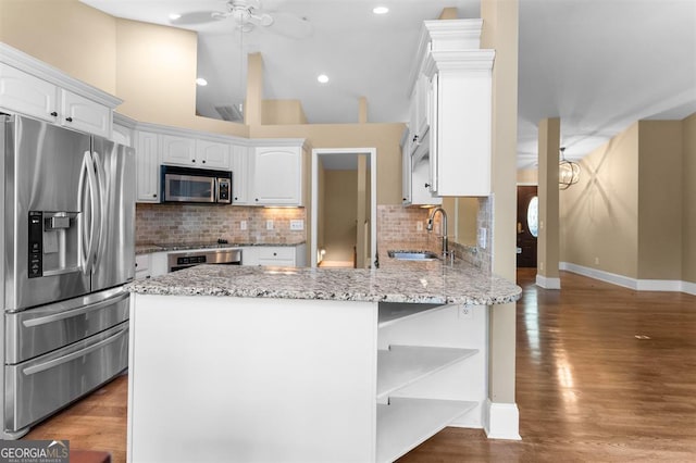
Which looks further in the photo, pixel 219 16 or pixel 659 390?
pixel 219 16

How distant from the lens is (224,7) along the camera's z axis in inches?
146

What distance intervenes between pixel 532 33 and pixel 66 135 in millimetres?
4163

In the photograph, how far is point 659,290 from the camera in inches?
244

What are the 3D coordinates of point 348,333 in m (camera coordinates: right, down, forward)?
(0.00, 0.43, 1.57)

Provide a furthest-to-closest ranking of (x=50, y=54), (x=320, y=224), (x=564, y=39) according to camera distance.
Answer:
(x=320, y=224) → (x=564, y=39) → (x=50, y=54)

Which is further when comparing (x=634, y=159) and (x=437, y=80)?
(x=634, y=159)

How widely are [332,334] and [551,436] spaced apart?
1517mm

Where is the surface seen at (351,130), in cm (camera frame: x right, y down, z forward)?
(5, -135, 499)

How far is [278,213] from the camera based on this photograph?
4.94 meters

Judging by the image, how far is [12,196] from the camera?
1975 mm

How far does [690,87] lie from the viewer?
16.3ft

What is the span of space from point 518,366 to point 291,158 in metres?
3.30

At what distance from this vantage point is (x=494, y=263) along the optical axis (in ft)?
6.89

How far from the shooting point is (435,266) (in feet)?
8.02

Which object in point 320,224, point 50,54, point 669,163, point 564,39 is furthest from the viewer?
point 320,224

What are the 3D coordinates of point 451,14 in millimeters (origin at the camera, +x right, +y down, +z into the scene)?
(977, -2040, 3504)

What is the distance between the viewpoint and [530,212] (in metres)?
10.0

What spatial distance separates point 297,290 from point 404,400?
3.39 feet

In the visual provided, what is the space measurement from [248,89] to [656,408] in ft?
17.0

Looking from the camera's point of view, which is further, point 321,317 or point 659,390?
point 659,390

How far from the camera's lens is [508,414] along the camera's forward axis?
2061mm

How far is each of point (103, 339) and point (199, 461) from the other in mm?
1397
